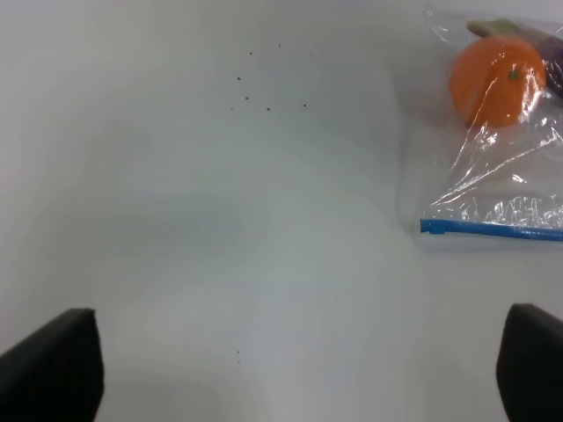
1. Given the spot at (175, 360) and the spot at (122, 360), return the one closer to the camera.
spot at (122, 360)
2. Taking depth into account, what's the distance between the spot at (123, 122) and the spot at (175, 360) in centimeters? Round it.
23
3. Checking: how far is the spot at (120, 111) from my camera right now in centimeters? Round it.
50
